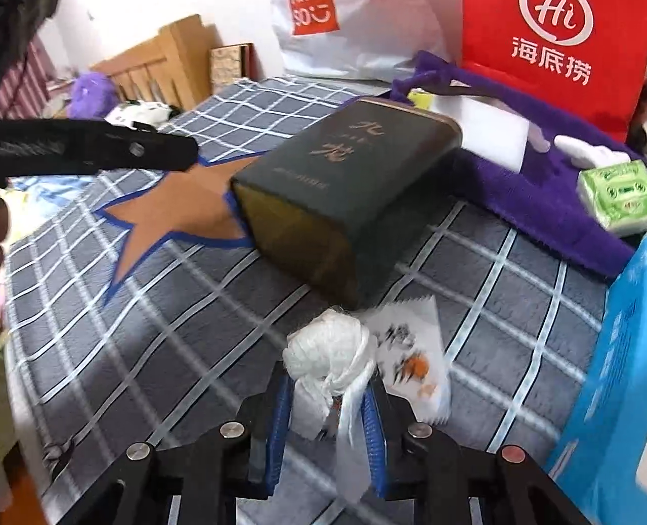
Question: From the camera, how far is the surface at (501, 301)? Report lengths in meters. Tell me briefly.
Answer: Relative to the camera, the surface at (501, 301) sits at a depth of 0.152 m.

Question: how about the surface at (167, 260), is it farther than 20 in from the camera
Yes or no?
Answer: No

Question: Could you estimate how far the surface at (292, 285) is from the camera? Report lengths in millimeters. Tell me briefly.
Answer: Relative to the camera, the surface at (292, 285) sits at a depth of 176 mm.

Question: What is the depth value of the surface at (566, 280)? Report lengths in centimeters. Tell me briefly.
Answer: The surface at (566, 280) lies at roughly 15.4 cm from the camera.

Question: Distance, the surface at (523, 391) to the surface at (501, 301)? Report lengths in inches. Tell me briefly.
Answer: Going straight from the surface at (523, 391) to the surface at (501, 301) covers 2.1 in.

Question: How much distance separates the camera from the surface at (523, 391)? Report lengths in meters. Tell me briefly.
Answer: Seen from the camera, the surface at (523, 391) lies at a depth of 0.120 m.

